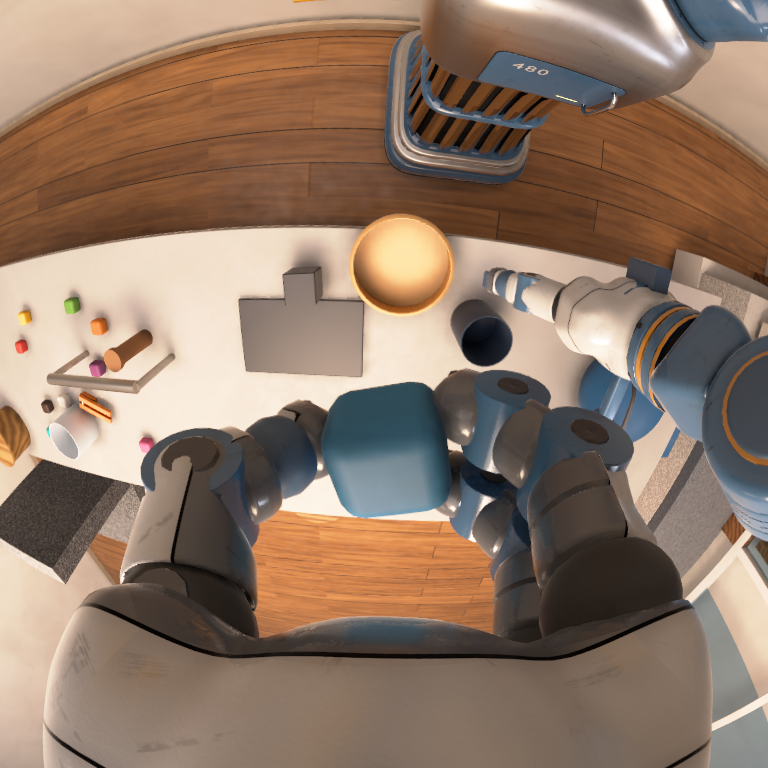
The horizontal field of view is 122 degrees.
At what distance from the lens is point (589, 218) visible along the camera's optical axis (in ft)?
3.761

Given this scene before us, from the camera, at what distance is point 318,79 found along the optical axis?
0.941 metres

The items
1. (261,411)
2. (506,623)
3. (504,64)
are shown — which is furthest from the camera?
(261,411)

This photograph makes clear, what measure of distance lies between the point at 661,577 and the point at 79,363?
3.222 feet

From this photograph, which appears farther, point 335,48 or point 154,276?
point 335,48

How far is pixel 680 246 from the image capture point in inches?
45.28

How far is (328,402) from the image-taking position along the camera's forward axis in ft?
2.217

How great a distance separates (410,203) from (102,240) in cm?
136.5

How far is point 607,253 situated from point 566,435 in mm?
1529

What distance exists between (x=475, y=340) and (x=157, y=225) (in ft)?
4.455

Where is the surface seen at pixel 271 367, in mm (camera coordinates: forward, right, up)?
(634, -205, 30)

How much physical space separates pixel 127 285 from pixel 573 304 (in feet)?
2.408

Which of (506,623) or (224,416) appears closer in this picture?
(506,623)

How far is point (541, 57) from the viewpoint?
0.265 metres

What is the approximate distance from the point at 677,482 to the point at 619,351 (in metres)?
1.486

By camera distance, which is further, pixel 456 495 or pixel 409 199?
pixel 409 199

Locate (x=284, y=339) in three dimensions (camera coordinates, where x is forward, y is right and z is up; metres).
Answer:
(0.609, -0.173, 0.078)

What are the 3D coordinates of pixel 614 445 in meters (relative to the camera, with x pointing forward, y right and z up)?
(0.066, 0.050, -0.013)

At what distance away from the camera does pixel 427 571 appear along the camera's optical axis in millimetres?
2148

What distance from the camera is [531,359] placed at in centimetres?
62.6

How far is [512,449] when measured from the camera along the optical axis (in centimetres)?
7.9

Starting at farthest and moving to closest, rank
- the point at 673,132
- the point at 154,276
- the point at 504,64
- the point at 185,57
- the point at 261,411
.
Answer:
the point at 673,132, the point at 185,57, the point at 261,411, the point at 154,276, the point at 504,64

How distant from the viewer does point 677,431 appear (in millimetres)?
1031
